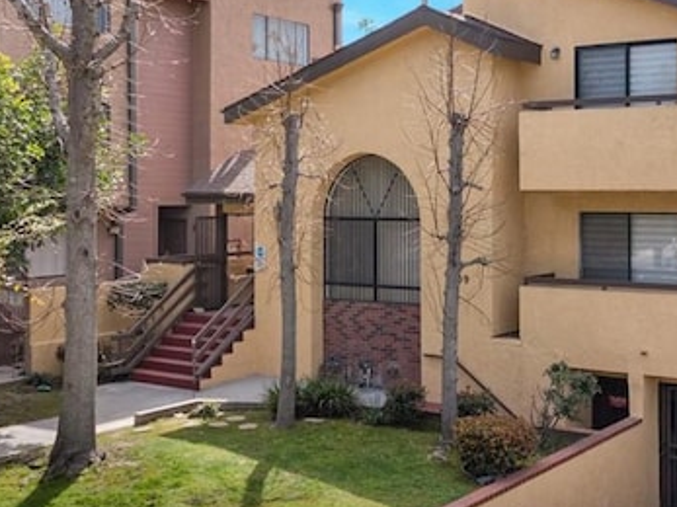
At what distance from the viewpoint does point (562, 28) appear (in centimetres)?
1700

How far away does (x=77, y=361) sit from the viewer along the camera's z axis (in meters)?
13.2

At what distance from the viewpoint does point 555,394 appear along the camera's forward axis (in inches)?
573

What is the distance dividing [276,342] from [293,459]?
6584 millimetres

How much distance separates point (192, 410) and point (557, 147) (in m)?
8.04

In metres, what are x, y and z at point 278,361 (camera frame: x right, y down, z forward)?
(-1.27, 2.32, 19.69)

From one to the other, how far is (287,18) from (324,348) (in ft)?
54.8

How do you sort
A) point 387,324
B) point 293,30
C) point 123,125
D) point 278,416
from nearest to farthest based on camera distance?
point 278,416
point 387,324
point 123,125
point 293,30

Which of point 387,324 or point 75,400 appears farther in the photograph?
point 387,324

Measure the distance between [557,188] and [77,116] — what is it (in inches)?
311

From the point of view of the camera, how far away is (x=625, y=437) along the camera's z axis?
47.2 ft

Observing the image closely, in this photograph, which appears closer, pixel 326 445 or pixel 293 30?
pixel 326 445

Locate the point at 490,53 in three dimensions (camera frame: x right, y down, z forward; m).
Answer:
(2.75, -3.61, 16.27)

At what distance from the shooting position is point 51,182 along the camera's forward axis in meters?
17.4

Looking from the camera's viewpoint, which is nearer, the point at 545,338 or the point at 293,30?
the point at 545,338

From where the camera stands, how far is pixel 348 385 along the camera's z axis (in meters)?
16.7

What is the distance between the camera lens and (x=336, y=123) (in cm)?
1839

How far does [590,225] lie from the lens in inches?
664

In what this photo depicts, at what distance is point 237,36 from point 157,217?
6538mm

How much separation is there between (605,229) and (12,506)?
429 inches

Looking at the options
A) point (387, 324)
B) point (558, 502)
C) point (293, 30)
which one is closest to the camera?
point (558, 502)

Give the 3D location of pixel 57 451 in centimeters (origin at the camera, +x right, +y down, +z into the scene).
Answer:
(-386, 275, 1309)

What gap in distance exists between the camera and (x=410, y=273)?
18029 millimetres
